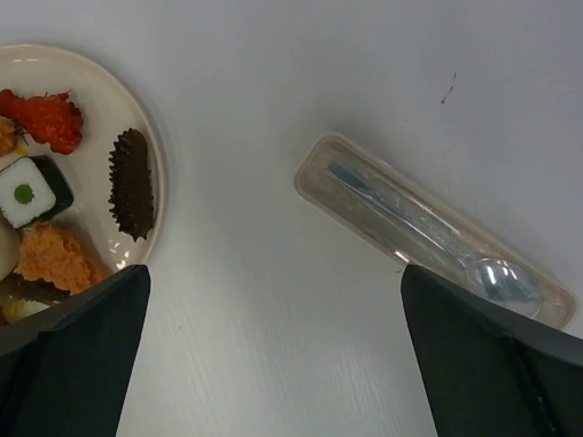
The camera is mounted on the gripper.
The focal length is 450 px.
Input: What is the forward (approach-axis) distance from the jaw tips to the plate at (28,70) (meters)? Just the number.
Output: 0.215
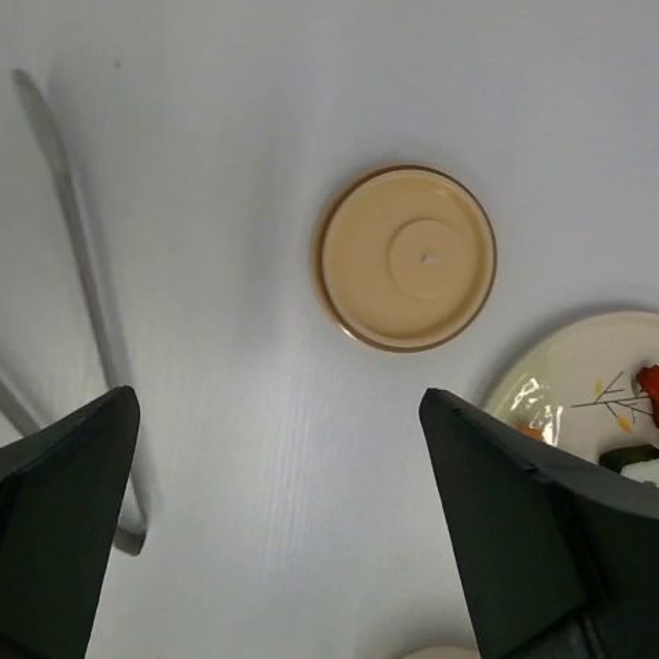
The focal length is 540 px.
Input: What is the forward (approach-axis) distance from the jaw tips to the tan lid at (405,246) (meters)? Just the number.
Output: 0.165
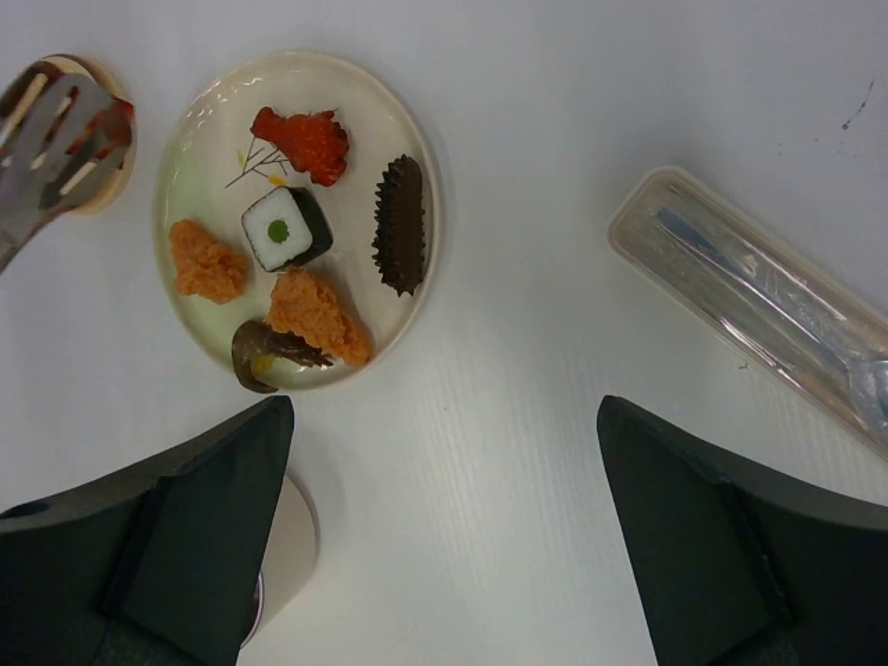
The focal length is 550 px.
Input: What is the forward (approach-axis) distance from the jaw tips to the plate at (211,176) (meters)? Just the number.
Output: 0.233
